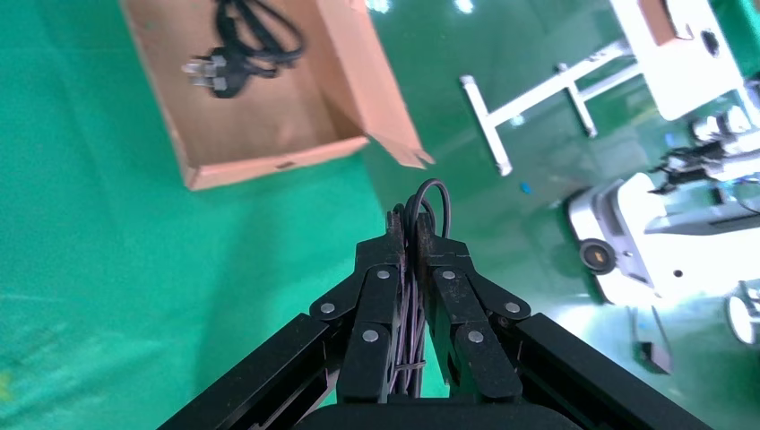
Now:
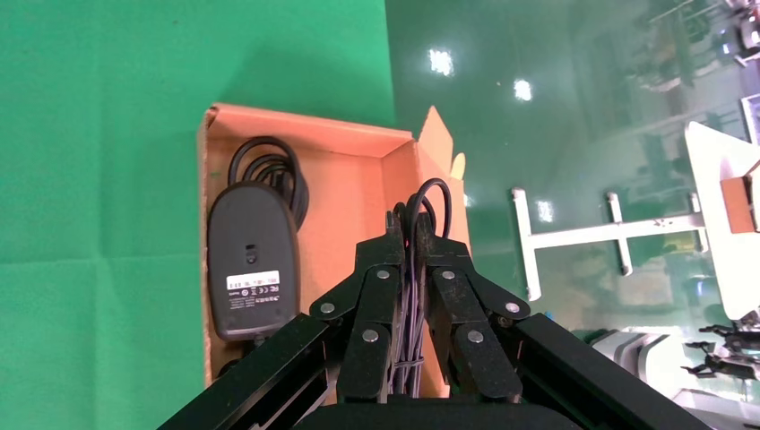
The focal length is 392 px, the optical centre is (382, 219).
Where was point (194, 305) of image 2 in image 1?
[148, 85]
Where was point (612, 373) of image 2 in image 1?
on the gripper
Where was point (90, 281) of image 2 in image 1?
[57, 65]
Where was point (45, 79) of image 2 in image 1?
out of view
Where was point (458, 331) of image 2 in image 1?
on the gripper
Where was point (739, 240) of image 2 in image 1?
[665, 51]
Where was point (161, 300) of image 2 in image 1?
[119, 80]
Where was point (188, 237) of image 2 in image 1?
[126, 37]
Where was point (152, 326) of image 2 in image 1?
[118, 98]
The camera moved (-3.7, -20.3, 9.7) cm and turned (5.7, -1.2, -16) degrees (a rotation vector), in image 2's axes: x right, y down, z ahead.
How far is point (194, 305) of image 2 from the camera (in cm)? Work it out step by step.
In image 1: (148, 85)
Lens distortion: small
With the camera's turn undone = (148, 85) rotated by (-5.7, 1.2, 16) degrees = (205, 73)
Shift in y = 73 - 305 = -232 px
Pixels from centre = 73 - 219 = -146 px
Depth = (focal length · move down - pixels from centre · move ahead) / shift = (392 · (-20.3) - (-146) · 9.7) / (-232) = (-7957.6 - (-1416.2)) / (-232) = -6541.4 / (-232) = 28.2 cm
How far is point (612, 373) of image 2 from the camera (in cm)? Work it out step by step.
In image 1: it moves with the camera, so can't triangulate
Depth by eye ≈ 8.1 cm
